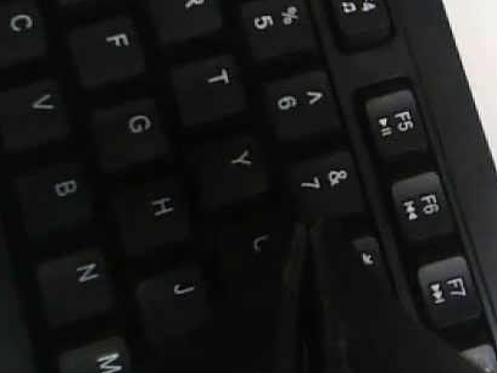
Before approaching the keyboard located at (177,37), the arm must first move 28 mm left and 46 mm up.
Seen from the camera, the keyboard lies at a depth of 132 mm.
